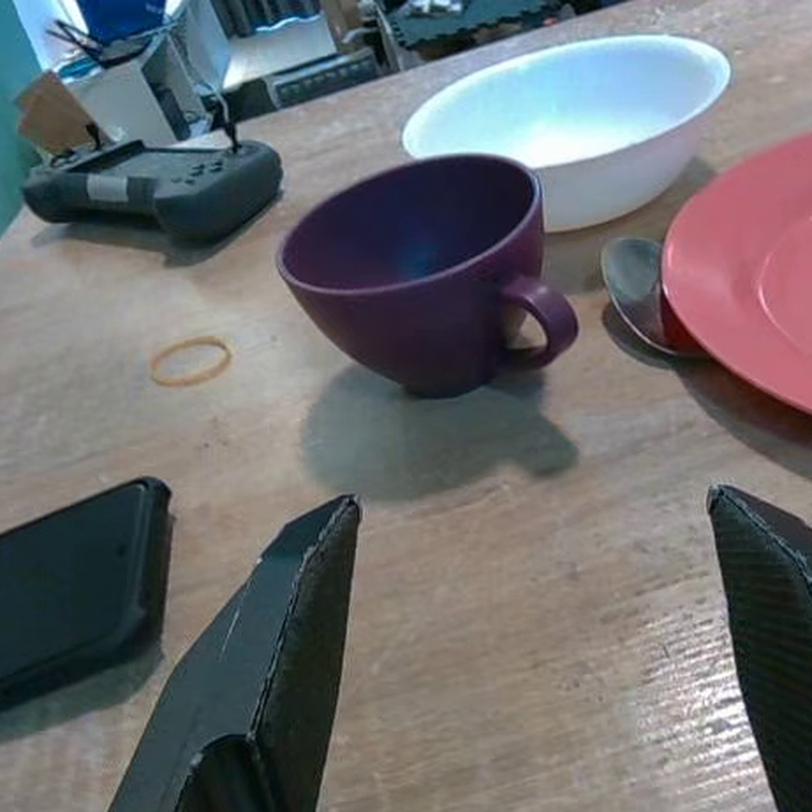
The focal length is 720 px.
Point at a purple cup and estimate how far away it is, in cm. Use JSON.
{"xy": [407, 265], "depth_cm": 30.6}
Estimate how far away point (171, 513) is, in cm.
26.8
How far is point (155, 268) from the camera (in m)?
0.453
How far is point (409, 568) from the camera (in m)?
0.218
